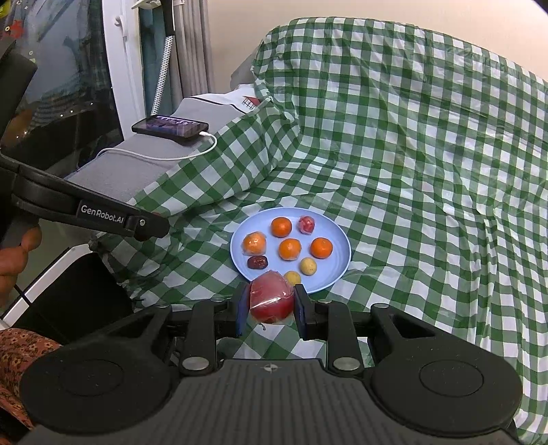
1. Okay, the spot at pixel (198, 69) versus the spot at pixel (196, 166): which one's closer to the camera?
The spot at pixel (196, 166).
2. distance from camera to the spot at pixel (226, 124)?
527 millimeters.
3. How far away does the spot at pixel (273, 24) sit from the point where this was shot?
759 millimeters.
